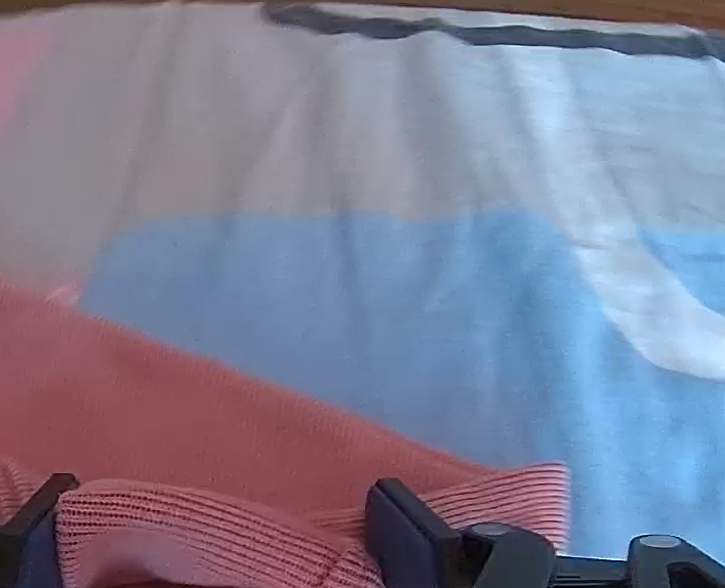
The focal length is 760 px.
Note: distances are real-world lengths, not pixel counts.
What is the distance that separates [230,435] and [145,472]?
0.075 feet

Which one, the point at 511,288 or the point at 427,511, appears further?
the point at 511,288

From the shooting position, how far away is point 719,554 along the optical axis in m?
0.167

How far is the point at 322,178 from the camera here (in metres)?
0.257

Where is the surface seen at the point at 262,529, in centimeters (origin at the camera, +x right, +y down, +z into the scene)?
(-1.7, 4.1, 12.9)

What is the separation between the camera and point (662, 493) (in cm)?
18.0

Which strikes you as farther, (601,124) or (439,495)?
(601,124)

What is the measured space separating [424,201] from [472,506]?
0.118 metres

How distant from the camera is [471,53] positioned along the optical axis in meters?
0.316

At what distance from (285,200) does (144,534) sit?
14.6 centimetres

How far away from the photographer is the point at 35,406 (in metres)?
0.188

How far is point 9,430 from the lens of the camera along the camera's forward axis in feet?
0.600

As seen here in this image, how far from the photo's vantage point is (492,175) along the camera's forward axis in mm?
260

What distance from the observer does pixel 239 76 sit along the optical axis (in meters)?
0.301

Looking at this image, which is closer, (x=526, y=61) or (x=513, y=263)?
(x=513, y=263)

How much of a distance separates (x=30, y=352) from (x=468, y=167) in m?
0.156

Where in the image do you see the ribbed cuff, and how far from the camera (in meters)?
[228, 537], 0.127 meters

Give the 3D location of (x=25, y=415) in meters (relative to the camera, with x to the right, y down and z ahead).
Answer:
(-0.088, 0.032, 0.186)
